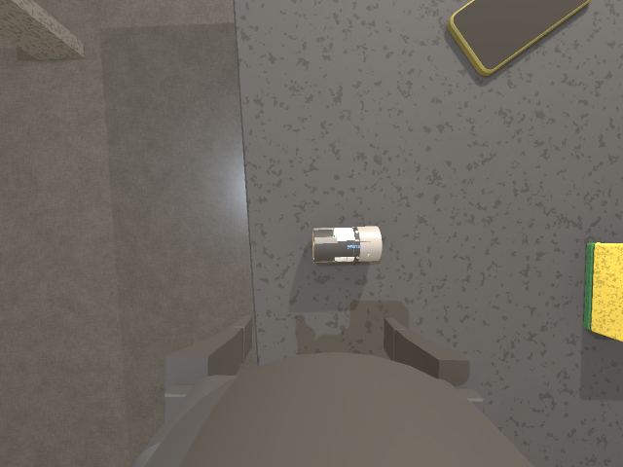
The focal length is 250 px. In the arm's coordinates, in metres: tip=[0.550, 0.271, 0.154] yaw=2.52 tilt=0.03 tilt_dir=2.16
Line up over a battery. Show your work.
Battery: pixel (347, 244)
Where the gripper would land: (312, 289)
Offset right in the picture: about 0.029 m
Offset up in the picture: about 0.048 m
Picture right, in the arm's axes = (cos(yaw), sin(yaw)) = (cos(2.52), sin(2.52)) = (-0.813, 0.582)
Picture up, in the arm's axes = (-sin(yaw), cos(yaw)) = (-0.582, -0.813)
Move = offset right * picture right + offset up * picture up = 0.029 * (-0.813, 0.582) + 0.048 * (-0.582, -0.813) = (-0.052, -0.022) m
Goal = tip + move = (0.550, 0.271) + (-0.052, -0.022) = (0.498, 0.249) m
Distance to move = sqrt((-0.052)^2 + (-0.022)^2) = 0.056 m
Already lined up (within 0.02 m)? 0.056 >= 0.02, so no
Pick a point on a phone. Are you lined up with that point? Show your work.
Phone: pixel (505, 27)
Where the gripper would land: (312, 289)
Offset right in the picture: about 0.189 m
Offset up in the picture: about 0.266 m
Picture right, in the arm's axes = (cos(yaw), sin(yaw)) = (cos(2.52), sin(2.52)) = (-0.813, 0.582)
Picture up, in the arm's axes = (-sin(yaw), cos(yaw)) = (-0.582, -0.813)
Move = offset right * picture right + offset up * picture up = 0.189 * (-0.813, 0.582) + 0.266 * (-0.582, -0.813) = (-0.308, -0.106) m
Goal = tip + move = (0.550, 0.271) + (-0.308, -0.106) = (0.242, 0.165) m
Distance to move = sqrt((-0.308)^2 + (-0.106)^2) = 0.326 m
Lined up (within 0.02 m)? 0.326 >= 0.02, so no
